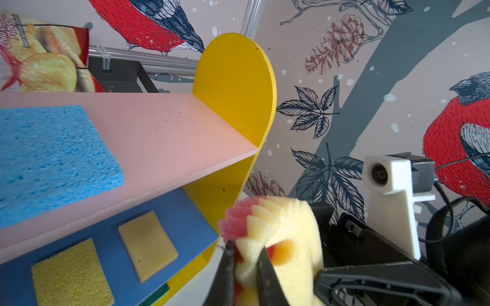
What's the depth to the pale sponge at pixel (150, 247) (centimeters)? about 34.3 centimeters
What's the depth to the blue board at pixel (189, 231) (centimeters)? about 41.6 centimeters
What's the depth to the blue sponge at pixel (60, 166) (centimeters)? about 13.5 centimeters
